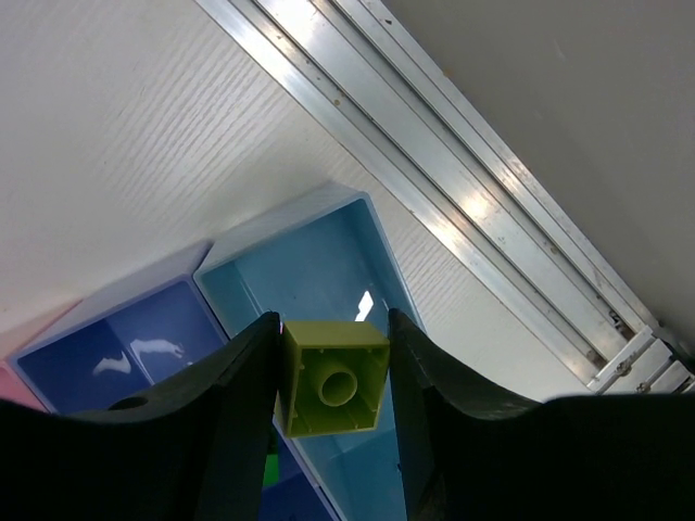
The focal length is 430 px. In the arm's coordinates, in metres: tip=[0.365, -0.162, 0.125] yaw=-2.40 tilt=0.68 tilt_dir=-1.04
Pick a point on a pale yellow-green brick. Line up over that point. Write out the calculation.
Pale yellow-green brick: pixel (331, 377)
Spot straight below the gripper: (334, 318)
Error right in the picture: about -0.004 m
Error up in the picture: about -0.010 m
Picture right, in the arm's axes = (cos(yaw), sin(yaw)) = (cos(-2.40), sin(-2.40)) = (-0.737, -0.675)
Picture up, in the arm's axes = (-sin(yaw), cos(yaw)) = (0.675, -0.737)
Move = error right * picture right + error up * picture up = -0.004 * (-0.737, -0.675) + (-0.010) * (0.675, -0.737) = (-0.004, 0.010) m
New position = tip + move = (0.365, -0.162) + (-0.004, 0.010) = (0.361, -0.152) m
Distance to move = sqrt((-0.004)^2 + 0.010^2) = 0.011 m
Already lined up (within 0.02 m)? 0.011 < 0.02, so yes
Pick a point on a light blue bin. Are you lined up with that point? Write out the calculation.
Light blue bin: pixel (326, 266)
Spot straight below the gripper: (334, 318)
Error right in the picture: about 0.007 m
Error up in the picture: about -0.001 m
Picture right, in the arm's axes = (cos(yaw), sin(yaw)) = (cos(-2.40), sin(-2.40)) = (-0.737, -0.675)
Picture up, in the arm's axes = (-sin(yaw), cos(yaw)) = (0.675, -0.737)
Move = error right * picture right + error up * picture up = 0.007 * (-0.737, -0.675) + (-0.001) * (0.675, -0.737) = (-0.006, -0.004) m
New position = tip + move = (0.365, -0.162) + (-0.006, -0.004) = (0.359, -0.166) m
Distance to move = sqrt((-0.006)^2 + (-0.004)^2) = 0.007 m
Lined up (within 0.02 m)? 0.007 < 0.02, so yes
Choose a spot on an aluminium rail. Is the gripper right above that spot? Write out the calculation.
Aluminium rail: pixel (434, 185)
Spot straight below the gripper: (334, 318)
Error right in the picture: about 0.076 m
Error up in the picture: about 0.042 m
Picture right, in the arm's axes = (cos(yaw), sin(yaw)) = (cos(-2.40), sin(-2.40)) = (-0.737, -0.675)
Picture up, in the arm's axes = (-sin(yaw), cos(yaw)) = (0.675, -0.737)
Move = error right * picture right + error up * picture up = 0.076 * (-0.737, -0.675) + 0.042 * (0.675, -0.737) = (-0.028, -0.082) m
New position = tip + move = (0.365, -0.162) + (-0.028, -0.082) = (0.337, -0.244) m
Distance to move = sqrt((-0.028)^2 + (-0.082)^2) = 0.087 m
Lined up (within 0.02 m)? 0.087 >= 0.02, so no
